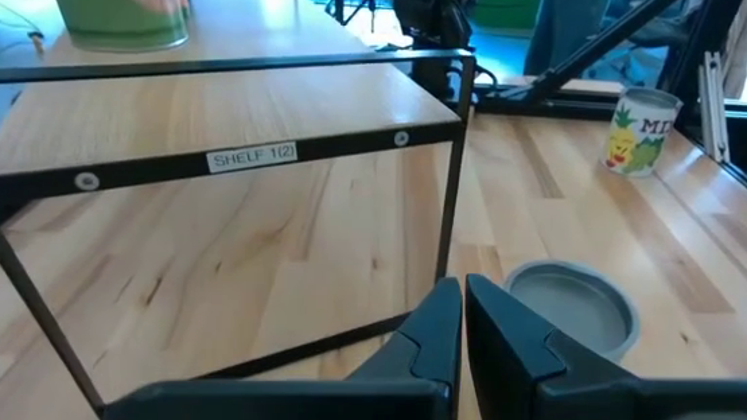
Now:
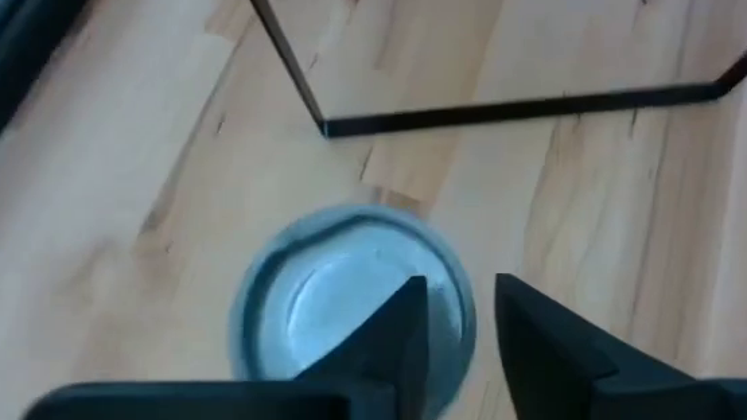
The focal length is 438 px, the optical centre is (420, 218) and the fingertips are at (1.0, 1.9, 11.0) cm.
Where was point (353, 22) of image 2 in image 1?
[143, 321]
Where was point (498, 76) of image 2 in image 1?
[273, 334]
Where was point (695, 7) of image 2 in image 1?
[409, 265]
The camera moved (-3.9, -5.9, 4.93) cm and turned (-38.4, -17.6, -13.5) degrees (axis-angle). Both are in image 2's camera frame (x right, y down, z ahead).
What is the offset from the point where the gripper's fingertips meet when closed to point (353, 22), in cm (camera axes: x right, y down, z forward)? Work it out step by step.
Match in image 1: (143, 321)
Lens distortion: small
Without the rotation = (143, 321) rotated by (38.4, 17.6, 13.5) degrees = (308, -35)
Shift in y = -35 − 22 = -57 px
Pixels from centre = -35 − 218 = -253 px
Depth = (focal length × move down − pixels from centre × move ahead) ÷ shift = (438 × (-5.9) − (-253) × 4.93) ÷ (-57) = (-2584.2 − (-1247.29)) ÷ (-57) = -1336.91 ÷ (-57) = 23.5 cm
Right of the camera = (x − centre x) × depth ÷ focal length = (353 − 420) × 23.5 ÷ 438 = -3.6 cm
Down from the camera = (y − centre y) × depth ÷ focal length = (22 − 218) × 23.5 ÷ 438 = -10.5 cm
From the fingertips = (right, down, depth) − fingertips = (-3.6, -10.5, 23.5) − (1.0, 1.9, 11.0) = (-4.6, -12.4, 12.5) cm
Between the fingers? no
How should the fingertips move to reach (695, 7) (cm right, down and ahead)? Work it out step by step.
Match in image 1: (409, 265)
Lens distortion: small
Without the rotation = (409, 265) rotated by (38.4, 17.6, 13.5) degrees = (590, -49)
Shift in x = 590 − 695 = -105 px
Pixels from centre = 590 − 420 = 170 px
Depth = (focal length × move right − pixels from centre × move ahead) ÷ shift = (438 × (-3.9) − 170 × 4.93) ÷ (-105) = (-1708.2 − 838.1) ÷ (-105) = -2546.3 ÷ (-105) = 24.3 cm
Right of the camera ≈ 15.5 cm
Down from the camera ≈ -11.9 cm
From the fingertips = (right, down, depth) − fingertips = (15.5, -11.9, 24.3) − (1.0, 1.9, 11.0) = (14.5, -13.8, 13.3) cm
Between the fingers? no
